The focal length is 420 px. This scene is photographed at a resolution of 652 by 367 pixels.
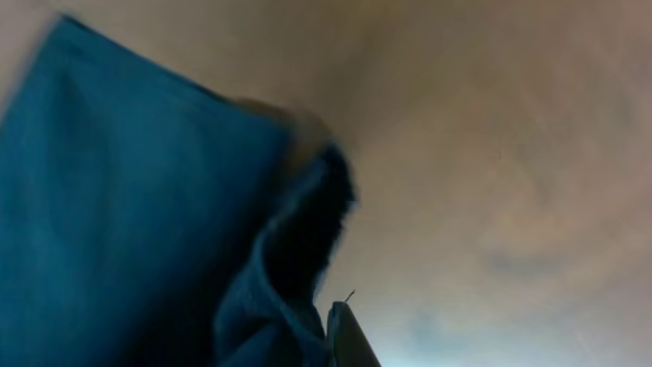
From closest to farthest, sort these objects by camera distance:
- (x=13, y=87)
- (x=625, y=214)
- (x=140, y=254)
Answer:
(x=625, y=214) → (x=140, y=254) → (x=13, y=87)

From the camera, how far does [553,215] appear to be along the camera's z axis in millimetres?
286

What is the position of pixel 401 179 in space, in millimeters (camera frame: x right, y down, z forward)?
(55, -3, 309)

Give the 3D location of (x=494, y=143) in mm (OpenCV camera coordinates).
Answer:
(118, -28, 298)

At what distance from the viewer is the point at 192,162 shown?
339mm

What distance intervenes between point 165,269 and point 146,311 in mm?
39

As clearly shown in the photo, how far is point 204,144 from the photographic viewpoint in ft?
1.11

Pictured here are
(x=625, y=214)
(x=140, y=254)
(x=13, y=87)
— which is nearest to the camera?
(x=625, y=214)

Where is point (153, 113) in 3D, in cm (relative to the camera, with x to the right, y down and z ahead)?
(-14.5, -5.9, 35.1)

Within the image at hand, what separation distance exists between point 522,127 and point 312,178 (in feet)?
0.50

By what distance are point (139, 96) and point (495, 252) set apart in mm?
309

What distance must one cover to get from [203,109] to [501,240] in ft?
0.81

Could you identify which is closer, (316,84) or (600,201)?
(600,201)

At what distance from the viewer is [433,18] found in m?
0.32

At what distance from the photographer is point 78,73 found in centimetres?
37.3

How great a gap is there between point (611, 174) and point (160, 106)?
34.1 centimetres

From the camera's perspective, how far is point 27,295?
361mm

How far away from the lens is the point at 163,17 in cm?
36.5

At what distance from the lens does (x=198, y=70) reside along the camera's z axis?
1.158ft

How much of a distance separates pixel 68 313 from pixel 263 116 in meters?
0.24

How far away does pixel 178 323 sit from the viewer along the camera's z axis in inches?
13.02

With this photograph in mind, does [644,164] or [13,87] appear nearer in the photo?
[644,164]

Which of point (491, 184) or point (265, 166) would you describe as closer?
point (491, 184)
